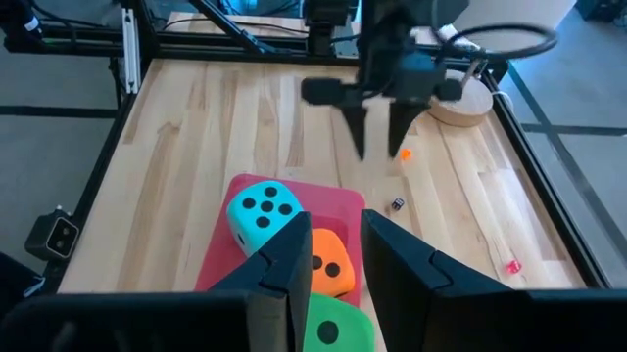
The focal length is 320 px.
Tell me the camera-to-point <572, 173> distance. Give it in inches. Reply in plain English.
Its depth is about 68.0 inches.

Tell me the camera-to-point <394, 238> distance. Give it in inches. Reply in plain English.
Its depth is about 3.2 inches.

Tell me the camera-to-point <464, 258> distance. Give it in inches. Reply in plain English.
Its depth is about 18.5 inches.

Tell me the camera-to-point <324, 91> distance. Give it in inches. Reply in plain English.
Its depth is about 13.5 inches.

